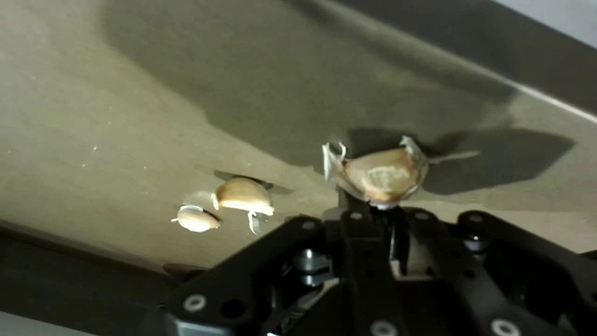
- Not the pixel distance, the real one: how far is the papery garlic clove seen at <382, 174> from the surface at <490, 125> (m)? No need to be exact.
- Estimated: 0.04m.
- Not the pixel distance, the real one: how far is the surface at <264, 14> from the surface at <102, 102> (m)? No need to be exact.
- Estimated: 0.10m.
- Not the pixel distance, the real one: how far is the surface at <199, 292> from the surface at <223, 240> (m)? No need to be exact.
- Estimated: 0.22m.
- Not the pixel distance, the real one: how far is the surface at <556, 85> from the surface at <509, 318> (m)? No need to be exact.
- Estimated: 0.07m.
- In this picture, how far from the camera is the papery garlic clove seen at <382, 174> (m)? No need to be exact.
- 0.14m from the camera.
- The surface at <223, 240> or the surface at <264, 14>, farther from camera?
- That would be the surface at <223, 240>.
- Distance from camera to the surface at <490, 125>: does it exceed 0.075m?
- yes
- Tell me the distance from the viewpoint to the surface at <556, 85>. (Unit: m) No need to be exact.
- I'd estimate 0.10m.
